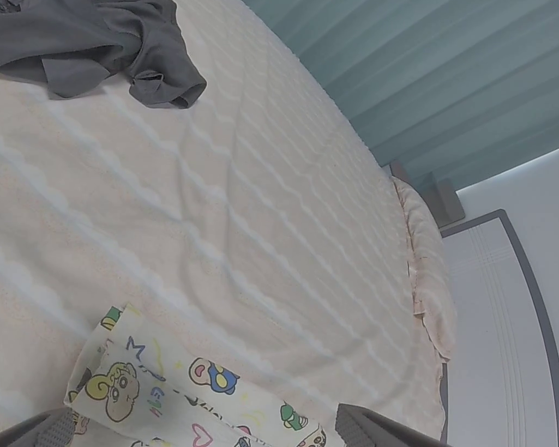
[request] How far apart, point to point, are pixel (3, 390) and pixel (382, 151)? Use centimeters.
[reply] Just about 182.8cm.
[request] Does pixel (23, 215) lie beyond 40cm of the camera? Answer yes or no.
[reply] No.
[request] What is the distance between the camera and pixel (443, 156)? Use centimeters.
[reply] That's 162.0cm.
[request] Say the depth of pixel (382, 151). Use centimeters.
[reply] Around 167.0cm.
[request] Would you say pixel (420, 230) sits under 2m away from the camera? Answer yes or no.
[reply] Yes.
